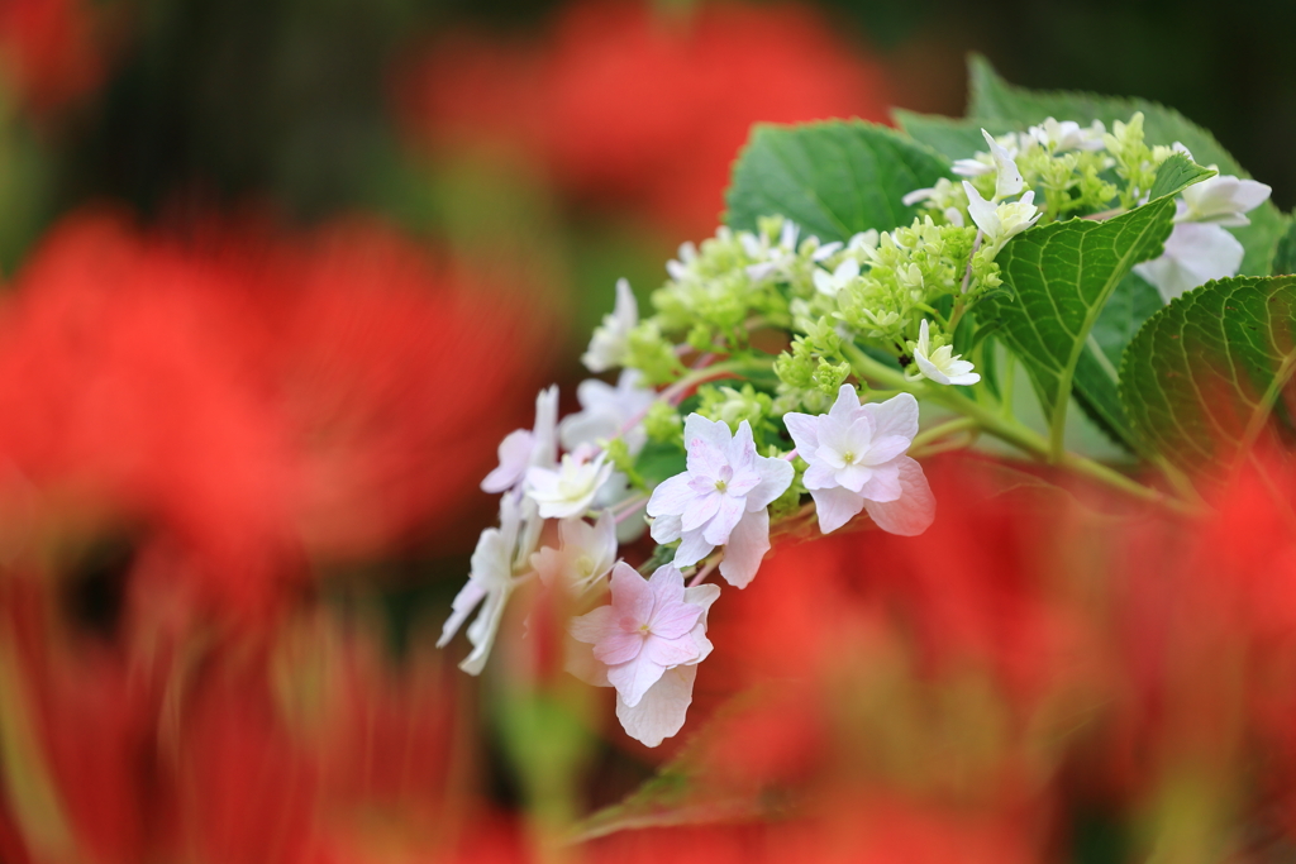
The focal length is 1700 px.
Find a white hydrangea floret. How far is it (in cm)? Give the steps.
Location: (491, 580)
Edges: (460, 667), (523, 497)
Apparent size = √((523 − 460)² + (667 − 497)²) = 181 px
Real size ≈ 3.6 cm
Distance = focal length × real size / apparent size = 1700 × 3.6 / 181 = 33.8 cm
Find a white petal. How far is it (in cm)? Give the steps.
Location: (1192, 259)
Edges: (1146, 278), (1237, 239)
Apparent size = √((1237 − 1146)² + (278 − 239)²) = 99 px
Real size ≈ 2.0 cm
Distance = focal length × real size / apparent size = 1700 × 2.0 / 99 = 34.3 cm
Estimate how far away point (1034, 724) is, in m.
0.384
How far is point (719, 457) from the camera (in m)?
0.301
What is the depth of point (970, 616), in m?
0.411
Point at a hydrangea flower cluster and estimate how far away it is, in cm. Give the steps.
Location: (786, 406)
Edges: (442, 639), (1181, 147)
Apparent size = √((1181 − 442)² + (639 − 147)²) = 888 px
Real size ≈ 16.8 cm
Distance = focal length × real size / apparent size = 1700 × 16.8 / 888 = 32.2 cm
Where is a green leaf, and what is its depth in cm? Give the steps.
Location: (1121, 109)
Edges: (968, 62), (1285, 220)
Apparent size = √((1285 − 968)² + (220 − 62)²) = 354 px
Real size ≈ 8.1 cm
Distance = focal length × real size / apparent size = 1700 × 8.1 / 354 = 38.9 cm
